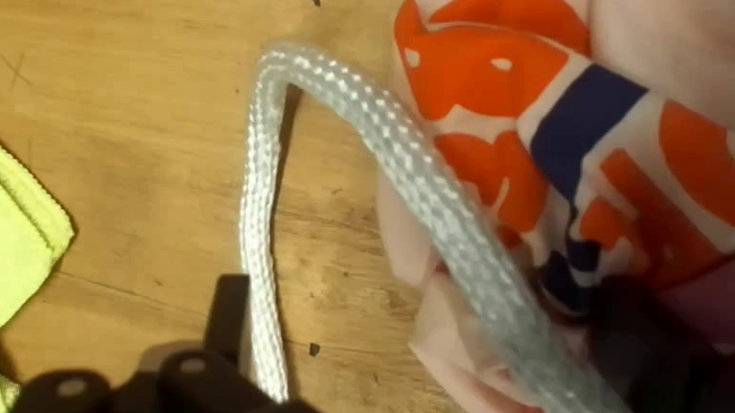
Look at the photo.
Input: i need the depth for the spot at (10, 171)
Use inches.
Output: 12.2 in.
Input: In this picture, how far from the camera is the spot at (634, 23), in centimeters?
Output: 17.2 cm.
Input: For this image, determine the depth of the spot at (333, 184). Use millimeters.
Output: 279 mm.
